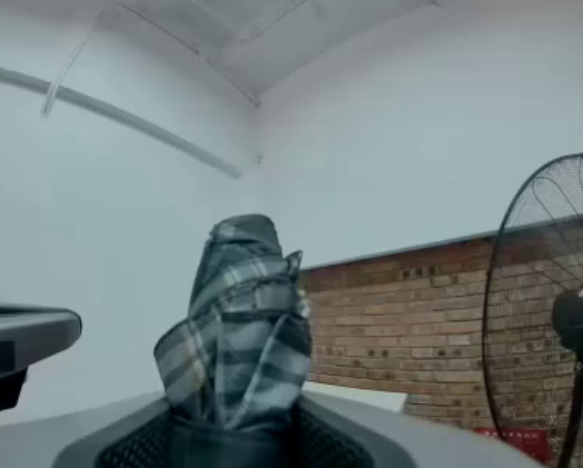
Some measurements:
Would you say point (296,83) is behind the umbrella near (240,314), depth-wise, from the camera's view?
Yep

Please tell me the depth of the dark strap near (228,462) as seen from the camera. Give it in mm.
57 mm

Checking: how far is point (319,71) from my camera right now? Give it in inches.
67.4 in

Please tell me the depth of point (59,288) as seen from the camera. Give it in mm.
589 mm

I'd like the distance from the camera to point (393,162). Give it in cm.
126.0 cm

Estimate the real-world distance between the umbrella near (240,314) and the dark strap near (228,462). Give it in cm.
5.7 cm

